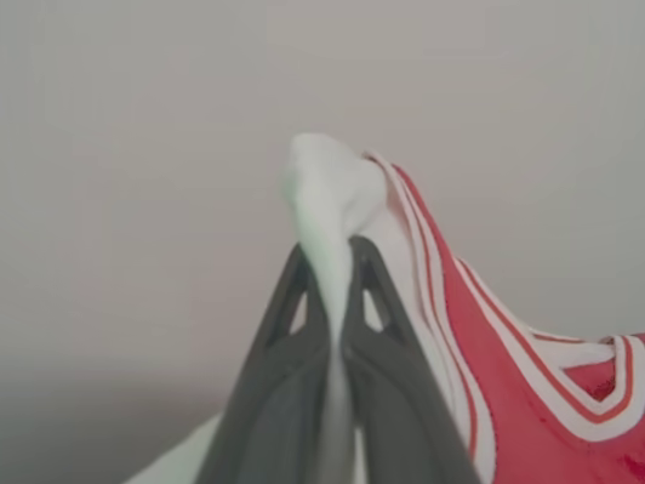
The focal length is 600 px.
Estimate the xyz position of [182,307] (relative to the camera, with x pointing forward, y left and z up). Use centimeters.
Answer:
(38.4, 8.7, -4.0)

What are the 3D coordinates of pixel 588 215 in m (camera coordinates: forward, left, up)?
(0.434, -0.194, 0.019)

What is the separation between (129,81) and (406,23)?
14.6cm

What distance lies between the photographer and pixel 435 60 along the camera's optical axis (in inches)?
12.63

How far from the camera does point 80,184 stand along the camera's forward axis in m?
0.317

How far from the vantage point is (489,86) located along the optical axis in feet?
1.114

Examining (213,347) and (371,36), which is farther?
(213,347)

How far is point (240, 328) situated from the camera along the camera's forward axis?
40.4 cm

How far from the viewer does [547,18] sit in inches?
12.83

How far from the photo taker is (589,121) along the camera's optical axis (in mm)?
385

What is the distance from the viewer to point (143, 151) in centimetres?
31.3

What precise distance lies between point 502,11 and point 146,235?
9.34 inches

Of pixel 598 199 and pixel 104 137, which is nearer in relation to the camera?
pixel 104 137

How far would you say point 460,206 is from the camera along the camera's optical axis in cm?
39.2

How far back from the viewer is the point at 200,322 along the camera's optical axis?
1.293 ft

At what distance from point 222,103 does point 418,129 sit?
0.115 meters

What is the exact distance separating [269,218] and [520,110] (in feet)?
0.546

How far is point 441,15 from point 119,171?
191 millimetres

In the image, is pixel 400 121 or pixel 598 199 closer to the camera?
pixel 400 121

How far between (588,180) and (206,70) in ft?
0.905

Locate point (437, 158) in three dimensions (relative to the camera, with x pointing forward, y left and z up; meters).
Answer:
(0.361, -0.069, 0.051)
